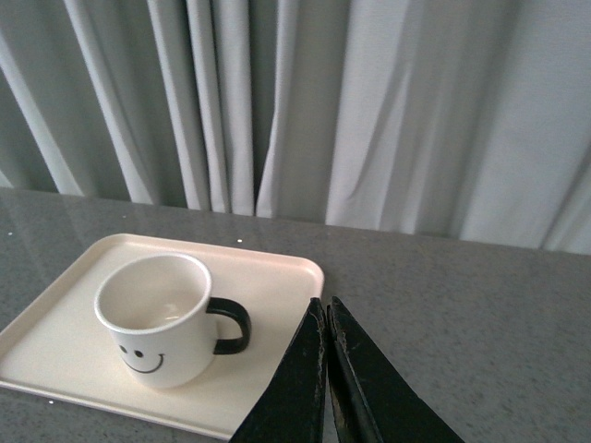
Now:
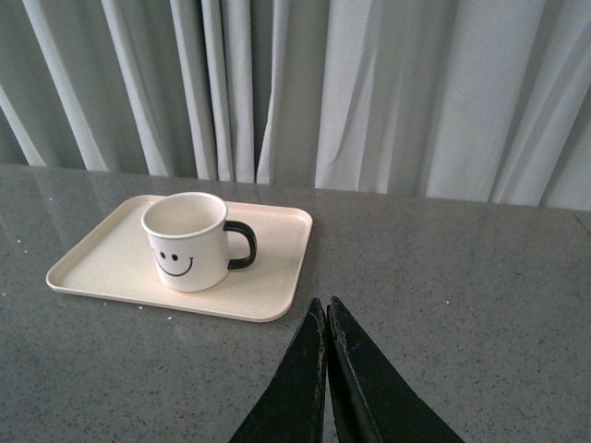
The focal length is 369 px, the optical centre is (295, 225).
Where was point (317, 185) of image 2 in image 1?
[329, 222]
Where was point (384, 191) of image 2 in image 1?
[411, 231]
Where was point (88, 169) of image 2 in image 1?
[60, 192]
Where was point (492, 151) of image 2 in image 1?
[553, 192]
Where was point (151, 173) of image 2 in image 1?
[133, 200]
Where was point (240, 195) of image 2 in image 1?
[237, 232]
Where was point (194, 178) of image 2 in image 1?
[183, 208]
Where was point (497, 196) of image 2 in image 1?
[551, 242]
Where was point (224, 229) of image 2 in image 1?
[208, 311]
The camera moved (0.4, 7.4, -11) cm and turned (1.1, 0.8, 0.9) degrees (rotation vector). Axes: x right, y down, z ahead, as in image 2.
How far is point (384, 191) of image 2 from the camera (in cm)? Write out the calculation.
Same point in image 1: (411, 231)
Lens distortion: small
Without the rotation = (411, 231) rotated by (-1.1, -0.8, -0.9) degrees = (406, 236)
Parallax in y = 236 - 191 = 45 px
Pixels from centre = 236 - 225 = 11 px
Depth = (focal length * move down - pixels from centre * move ahead) / parallax = (369 * 7.4 - 11 * (-11)) / 45 = (2730.6 - (-121)) / 45 = 2851.6 / 45 = 63.4 cm
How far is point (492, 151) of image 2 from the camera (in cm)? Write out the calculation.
Same point in image 1: (553, 192)
Lens distortion: small
Without the rotation = (553, 192) rotated by (-1.1, -0.8, -0.9) degrees = (545, 195)
Parallax in x = 545 - 492 = 53 px
Pixels from centre = 545 - 295 = 250 px
Depth = (focal length * move right - pixels from centre * move ahead) / parallax = (369 * 0.4 - 250 * (-11)) / 53 = (147.6 - (-2750)) / 53 = 2897.6 / 53 = 54.7 cm
